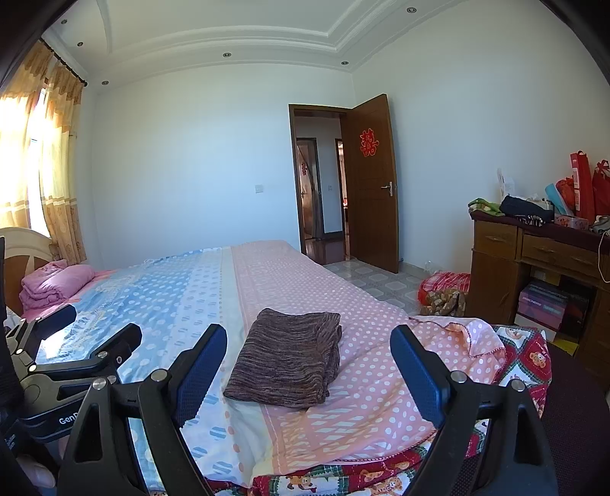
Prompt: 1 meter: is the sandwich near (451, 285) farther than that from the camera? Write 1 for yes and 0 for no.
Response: No sandwich in view, so I can't say.

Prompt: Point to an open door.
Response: (374, 183)

